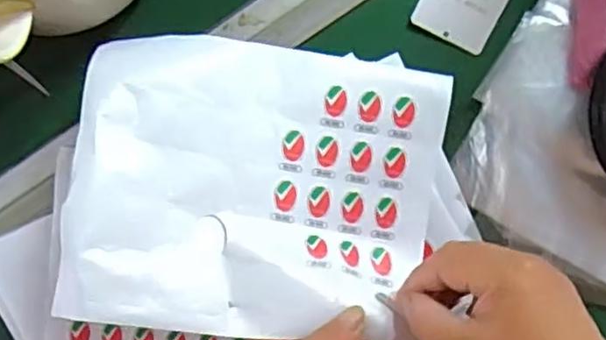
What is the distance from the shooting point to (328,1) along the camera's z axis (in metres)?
0.44

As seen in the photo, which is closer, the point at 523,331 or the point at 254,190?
the point at 523,331

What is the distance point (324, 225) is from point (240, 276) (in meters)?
0.07

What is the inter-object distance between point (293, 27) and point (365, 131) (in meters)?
0.08

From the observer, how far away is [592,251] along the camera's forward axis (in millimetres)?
435

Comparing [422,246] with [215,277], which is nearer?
[215,277]

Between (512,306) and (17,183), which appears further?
(17,183)

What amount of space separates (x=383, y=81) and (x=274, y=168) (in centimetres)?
9.0

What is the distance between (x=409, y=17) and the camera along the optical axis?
1.424 feet

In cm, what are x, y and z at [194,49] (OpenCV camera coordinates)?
(-7.0, -7.7, 42.3)

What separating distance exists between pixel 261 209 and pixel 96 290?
4.45 inches

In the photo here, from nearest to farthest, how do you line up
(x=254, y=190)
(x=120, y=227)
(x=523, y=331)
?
(x=523, y=331) → (x=120, y=227) → (x=254, y=190)

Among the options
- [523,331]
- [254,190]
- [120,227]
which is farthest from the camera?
[254,190]

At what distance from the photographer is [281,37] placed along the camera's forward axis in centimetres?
43.5

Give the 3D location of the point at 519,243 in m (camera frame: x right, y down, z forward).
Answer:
(0.140, 0.048, 0.438)

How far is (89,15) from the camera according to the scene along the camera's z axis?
0.41 m

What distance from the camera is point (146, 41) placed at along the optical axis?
1.373 feet

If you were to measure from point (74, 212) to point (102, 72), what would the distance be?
0.291ft

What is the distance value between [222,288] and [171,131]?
0.10 metres

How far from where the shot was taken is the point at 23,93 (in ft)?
1.40

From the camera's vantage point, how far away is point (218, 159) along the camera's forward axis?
1.353 feet

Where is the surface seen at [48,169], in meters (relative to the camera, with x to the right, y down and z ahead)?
(-0.173, 0.000, 0.440)

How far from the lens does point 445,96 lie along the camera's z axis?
1.428 ft
